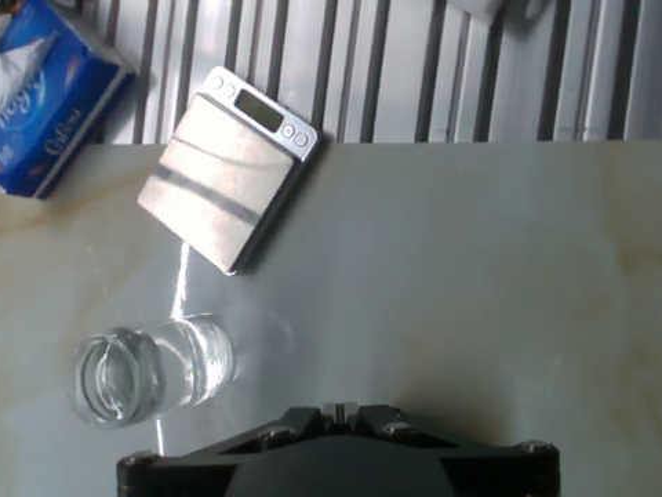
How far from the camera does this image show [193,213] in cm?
47.5

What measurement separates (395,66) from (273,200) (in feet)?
0.415

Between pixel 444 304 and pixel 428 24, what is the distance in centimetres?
19.0

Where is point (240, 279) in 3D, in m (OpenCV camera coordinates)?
(-0.068, 0.024, 0.475)

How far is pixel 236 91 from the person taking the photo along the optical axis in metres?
0.465

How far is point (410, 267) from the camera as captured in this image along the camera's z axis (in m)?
0.422

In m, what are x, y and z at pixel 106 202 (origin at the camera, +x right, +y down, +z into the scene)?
(-0.187, -0.039, 0.527)

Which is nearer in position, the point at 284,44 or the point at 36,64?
the point at 284,44

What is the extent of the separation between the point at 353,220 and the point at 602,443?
0.211 meters

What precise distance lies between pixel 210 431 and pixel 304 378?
0.299 ft

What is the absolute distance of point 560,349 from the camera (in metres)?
0.382

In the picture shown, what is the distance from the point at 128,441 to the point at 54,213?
20.4cm

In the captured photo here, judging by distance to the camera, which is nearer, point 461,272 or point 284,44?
point 461,272

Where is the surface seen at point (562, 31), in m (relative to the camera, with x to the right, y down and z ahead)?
(0.145, -0.136, 0.386)

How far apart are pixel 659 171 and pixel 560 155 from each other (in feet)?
0.185

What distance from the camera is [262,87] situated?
47.2cm

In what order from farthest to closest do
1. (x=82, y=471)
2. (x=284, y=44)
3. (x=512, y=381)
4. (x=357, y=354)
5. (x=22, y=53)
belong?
(x=82, y=471), (x=22, y=53), (x=284, y=44), (x=357, y=354), (x=512, y=381)

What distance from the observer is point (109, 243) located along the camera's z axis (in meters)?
0.525

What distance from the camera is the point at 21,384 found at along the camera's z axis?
0.561m

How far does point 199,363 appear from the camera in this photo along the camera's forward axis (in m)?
0.438

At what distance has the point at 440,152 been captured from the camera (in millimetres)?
414

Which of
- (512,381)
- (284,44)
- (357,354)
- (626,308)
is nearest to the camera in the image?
(626,308)

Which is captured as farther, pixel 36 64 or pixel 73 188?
pixel 73 188
